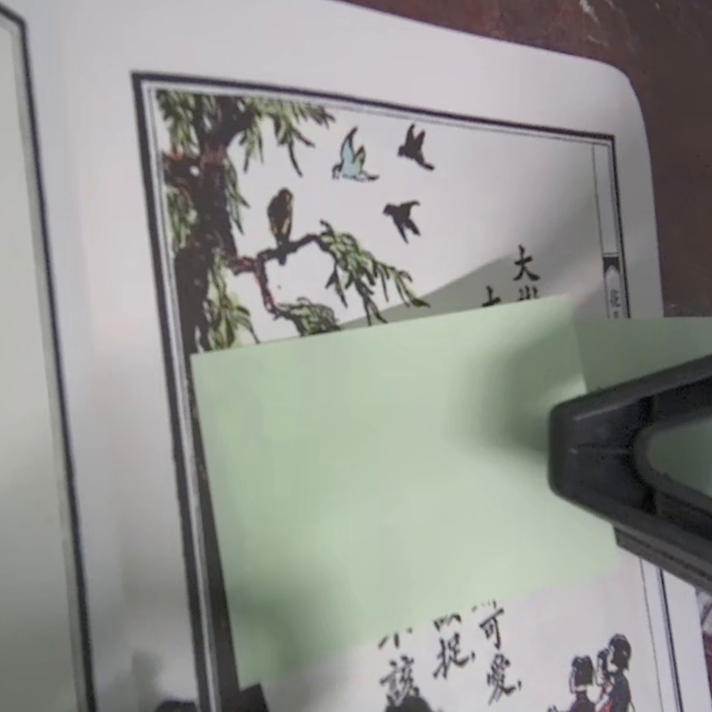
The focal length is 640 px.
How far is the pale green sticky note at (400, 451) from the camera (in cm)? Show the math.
True span ≈ 5.5 cm
Edges: (380, 327), (428, 618)
Span in the image = sqrt((428 - 380)^2 + (618 - 327)^2) = 295 px
Distance = focal length * true span / span in the image = 640 * 5.5 / 295 = 11.9 cm
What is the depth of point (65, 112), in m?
0.099
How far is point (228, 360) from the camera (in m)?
0.109
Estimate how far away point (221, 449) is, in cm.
10.8
